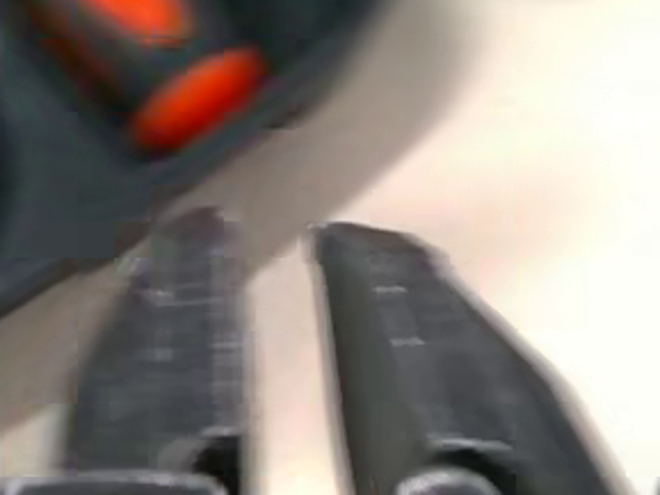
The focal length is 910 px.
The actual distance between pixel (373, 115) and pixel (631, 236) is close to 5.0 centimetres.
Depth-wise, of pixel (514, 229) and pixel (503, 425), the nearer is pixel (503, 425).
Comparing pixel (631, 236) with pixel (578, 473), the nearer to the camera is pixel (578, 473).
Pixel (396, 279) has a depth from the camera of 8.7 centimetres.
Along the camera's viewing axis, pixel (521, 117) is 17.1 centimetres out.
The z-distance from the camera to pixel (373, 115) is 17.1 centimetres.
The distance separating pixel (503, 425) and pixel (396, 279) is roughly 1.9 centimetres.
